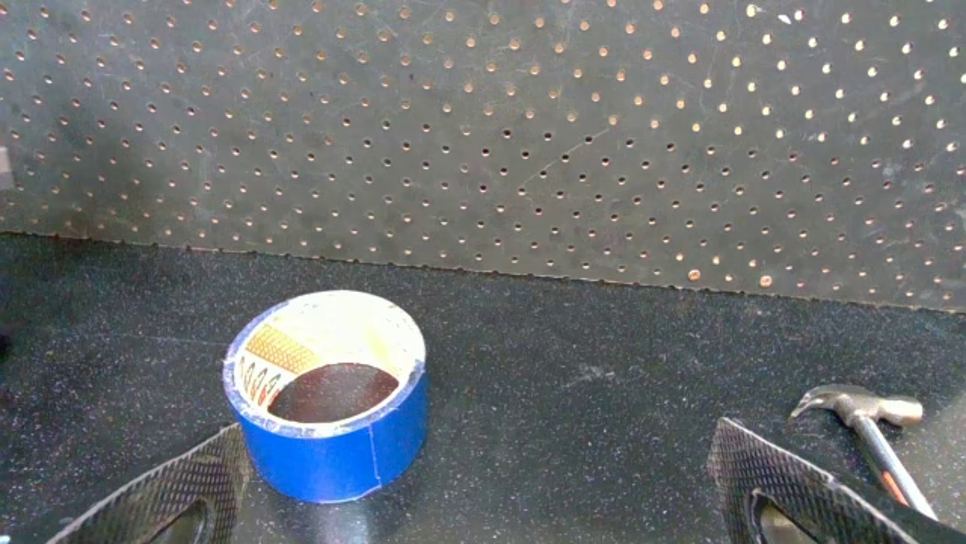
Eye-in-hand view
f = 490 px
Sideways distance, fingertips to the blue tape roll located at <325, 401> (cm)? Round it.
left: 9 cm
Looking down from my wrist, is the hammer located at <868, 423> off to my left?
no
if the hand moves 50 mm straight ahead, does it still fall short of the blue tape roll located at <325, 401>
yes
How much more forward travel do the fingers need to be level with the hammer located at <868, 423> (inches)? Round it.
approx. 4 in
